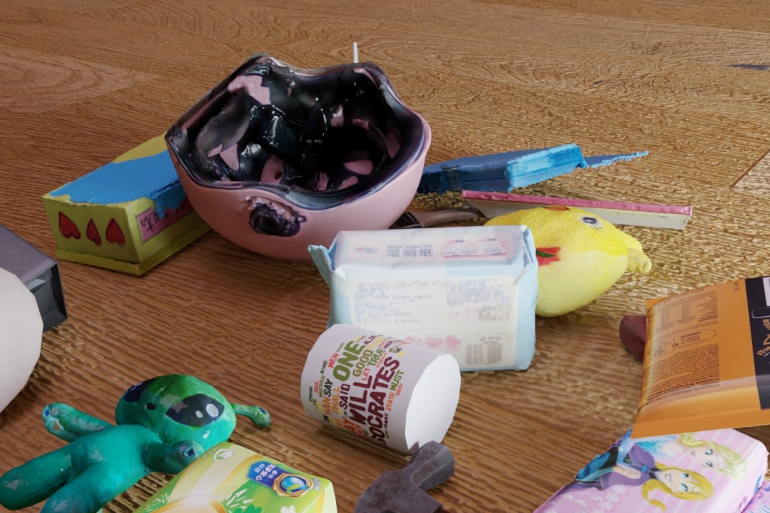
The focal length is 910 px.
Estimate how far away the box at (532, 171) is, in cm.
98.7
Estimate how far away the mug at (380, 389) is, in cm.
66.8
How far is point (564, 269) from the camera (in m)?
0.779
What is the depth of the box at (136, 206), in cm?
98.2
